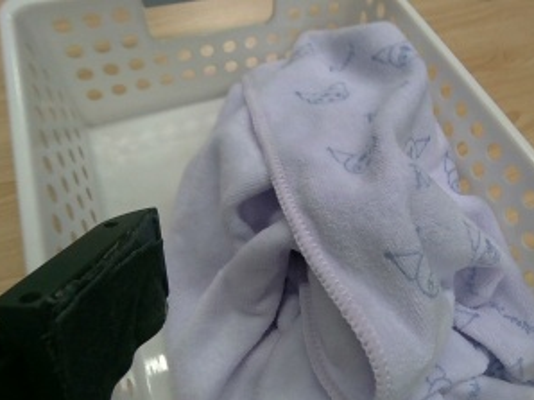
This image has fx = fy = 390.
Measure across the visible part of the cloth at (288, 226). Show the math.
Real size ≈ 17.2 cm
Endpoints: (172, 227), (494, 225)
Size in the image = √((494 - 172)² + (227 - 225)²) = 322 px
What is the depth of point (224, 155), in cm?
18.4
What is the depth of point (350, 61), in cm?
21.9
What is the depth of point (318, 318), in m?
0.156
